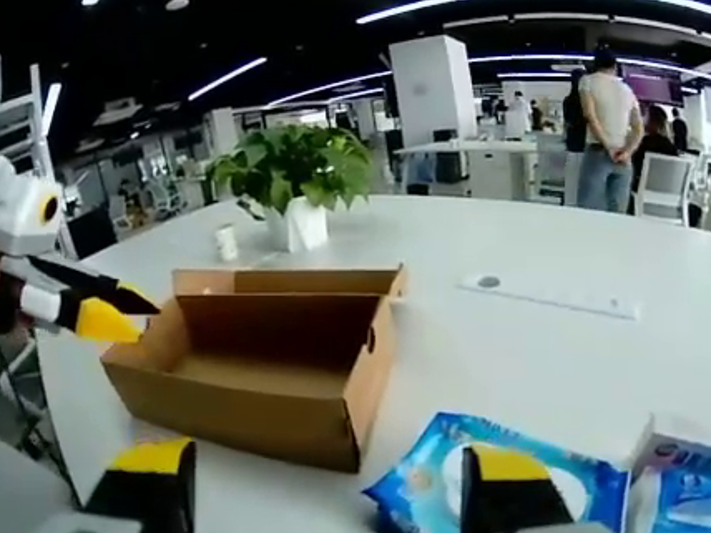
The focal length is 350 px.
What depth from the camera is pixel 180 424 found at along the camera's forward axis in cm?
29.8

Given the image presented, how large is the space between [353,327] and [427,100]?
566.2 centimetres

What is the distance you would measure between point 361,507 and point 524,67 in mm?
6888

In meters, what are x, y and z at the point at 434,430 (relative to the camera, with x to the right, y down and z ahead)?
(0.063, 0.125, 0.243)

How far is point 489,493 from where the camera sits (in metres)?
0.07

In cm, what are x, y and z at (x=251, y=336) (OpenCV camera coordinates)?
(-13.0, 8.8, 42.2)

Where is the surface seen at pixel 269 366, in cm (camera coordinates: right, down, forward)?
(-10.4, 12.2, 40.7)

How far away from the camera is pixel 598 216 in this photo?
2.598 ft

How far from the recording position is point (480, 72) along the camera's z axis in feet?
18.12

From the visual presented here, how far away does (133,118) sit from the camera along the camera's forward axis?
15.341ft

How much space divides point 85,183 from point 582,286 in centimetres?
628.6

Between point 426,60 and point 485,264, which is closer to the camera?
point 485,264

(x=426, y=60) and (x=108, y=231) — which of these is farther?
(x=426, y=60)

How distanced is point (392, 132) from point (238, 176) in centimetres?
545.1

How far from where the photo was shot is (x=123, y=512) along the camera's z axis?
0.05 metres

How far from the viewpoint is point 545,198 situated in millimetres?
2785

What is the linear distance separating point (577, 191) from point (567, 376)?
2660 mm

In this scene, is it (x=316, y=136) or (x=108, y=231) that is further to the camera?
(x=108, y=231)

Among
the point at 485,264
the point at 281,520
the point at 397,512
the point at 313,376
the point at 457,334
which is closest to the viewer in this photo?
the point at 397,512

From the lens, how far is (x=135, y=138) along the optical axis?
479.5 cm

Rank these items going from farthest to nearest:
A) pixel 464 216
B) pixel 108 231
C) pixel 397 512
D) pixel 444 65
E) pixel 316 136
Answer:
1. pixel 444 65
2. pixel 108 231
3. pixel 464 216
4. pixel 316 136
5. pixel 397 512

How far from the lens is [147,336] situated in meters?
0.37

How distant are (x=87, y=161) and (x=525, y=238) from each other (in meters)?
6.20
